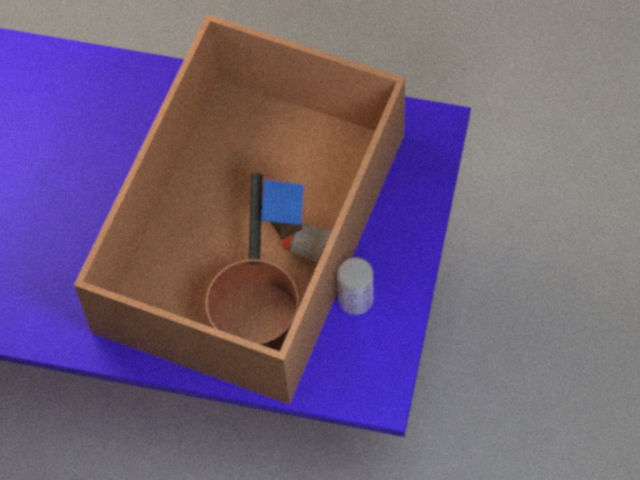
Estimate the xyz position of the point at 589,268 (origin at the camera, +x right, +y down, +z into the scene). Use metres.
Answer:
(0.606, 0.064, 4.243)

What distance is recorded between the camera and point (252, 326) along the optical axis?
3515 millimetres

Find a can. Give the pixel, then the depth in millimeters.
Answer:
[355, 285], 3418 millimeters

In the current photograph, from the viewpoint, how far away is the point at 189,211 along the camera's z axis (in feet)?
11.898

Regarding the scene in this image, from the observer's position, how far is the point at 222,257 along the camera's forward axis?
358.2 cm

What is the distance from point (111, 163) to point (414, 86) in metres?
1.025

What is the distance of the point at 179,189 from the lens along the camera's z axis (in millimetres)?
3648

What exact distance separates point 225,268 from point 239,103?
413mm

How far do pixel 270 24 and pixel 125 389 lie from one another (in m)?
0.985

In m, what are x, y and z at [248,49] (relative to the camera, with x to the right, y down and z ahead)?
(-0.136, -0.363, 3.596)

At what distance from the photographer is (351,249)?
11.617ft

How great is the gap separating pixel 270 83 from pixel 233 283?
42.1 cm

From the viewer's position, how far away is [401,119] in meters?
3.598

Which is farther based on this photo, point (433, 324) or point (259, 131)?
point (433, 324)

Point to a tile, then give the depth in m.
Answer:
[282,202], 3.481 m

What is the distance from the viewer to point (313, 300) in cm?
333.9

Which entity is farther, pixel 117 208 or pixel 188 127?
pixel 188 127

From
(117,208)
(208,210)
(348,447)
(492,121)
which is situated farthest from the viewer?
(492,121)

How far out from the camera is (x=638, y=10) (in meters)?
4.531
